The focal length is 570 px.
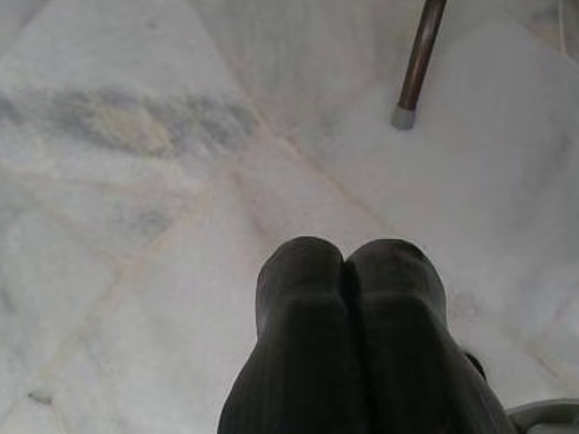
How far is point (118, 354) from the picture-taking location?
0.66 meters

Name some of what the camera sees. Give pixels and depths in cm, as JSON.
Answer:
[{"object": "table leg", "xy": [431, 17], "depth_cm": 57.6}]

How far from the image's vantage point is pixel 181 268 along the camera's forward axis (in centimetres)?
66.3

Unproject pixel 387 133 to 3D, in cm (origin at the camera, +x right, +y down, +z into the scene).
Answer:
(11.3, -9.6, 65.1)

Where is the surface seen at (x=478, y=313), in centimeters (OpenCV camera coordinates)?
(21.2, 10.8, 61.9)

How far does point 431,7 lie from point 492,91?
13.2 centimetres

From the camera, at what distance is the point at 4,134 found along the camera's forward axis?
70.8 cm

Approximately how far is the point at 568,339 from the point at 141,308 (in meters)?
0.49

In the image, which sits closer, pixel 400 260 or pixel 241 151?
pixel 400 260

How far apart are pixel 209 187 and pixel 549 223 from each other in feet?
1.28

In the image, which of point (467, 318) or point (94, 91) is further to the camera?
point (94, 91)

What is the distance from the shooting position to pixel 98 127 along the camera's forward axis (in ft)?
2.28

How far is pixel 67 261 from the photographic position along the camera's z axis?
0.68 meters

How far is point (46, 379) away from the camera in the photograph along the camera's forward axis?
66.9cm

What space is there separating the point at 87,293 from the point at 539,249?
1.734 ft

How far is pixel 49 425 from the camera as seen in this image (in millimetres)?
663

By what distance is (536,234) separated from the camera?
622 millimetres
